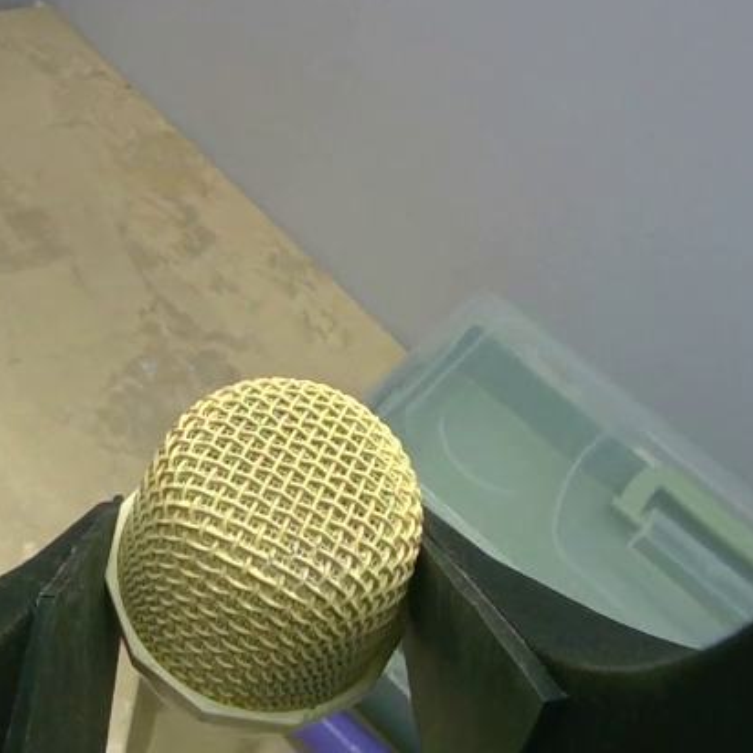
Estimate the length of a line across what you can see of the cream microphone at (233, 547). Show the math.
Real size: about 4.4 cm
Opposite edges: (115, 523), (408, 584)
Size in pixels = sqrt((408 - 115)^2 + (584 - 523)^2) = 299 px
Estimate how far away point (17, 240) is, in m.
0.725
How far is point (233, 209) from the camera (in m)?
0.852
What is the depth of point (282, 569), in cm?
10.1
